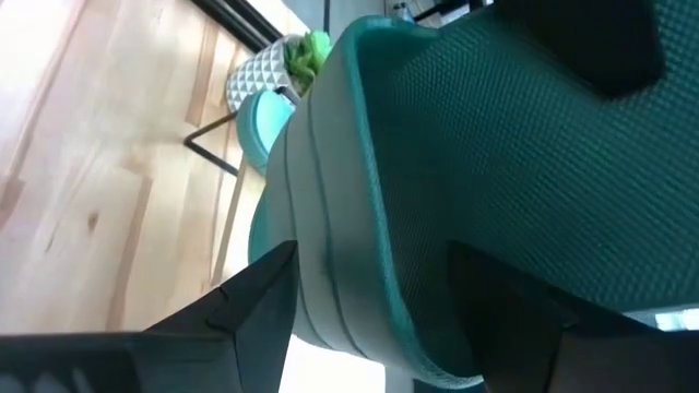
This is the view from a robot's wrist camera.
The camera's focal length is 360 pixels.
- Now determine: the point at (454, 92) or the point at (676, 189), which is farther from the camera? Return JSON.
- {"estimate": "point at (454, 92)"}
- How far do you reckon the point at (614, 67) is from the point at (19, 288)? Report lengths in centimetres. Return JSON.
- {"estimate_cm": 42.1}
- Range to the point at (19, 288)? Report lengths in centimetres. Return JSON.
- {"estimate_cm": 30.1}
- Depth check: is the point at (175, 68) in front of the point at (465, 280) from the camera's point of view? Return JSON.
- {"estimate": false}
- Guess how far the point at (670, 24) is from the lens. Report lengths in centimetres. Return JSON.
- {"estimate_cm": 7.7}
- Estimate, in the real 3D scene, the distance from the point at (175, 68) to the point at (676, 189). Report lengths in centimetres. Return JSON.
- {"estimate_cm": 54.0}
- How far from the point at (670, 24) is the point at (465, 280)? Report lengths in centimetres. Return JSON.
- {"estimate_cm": 7.4}
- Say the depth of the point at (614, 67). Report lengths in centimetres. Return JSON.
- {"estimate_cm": 8.3}
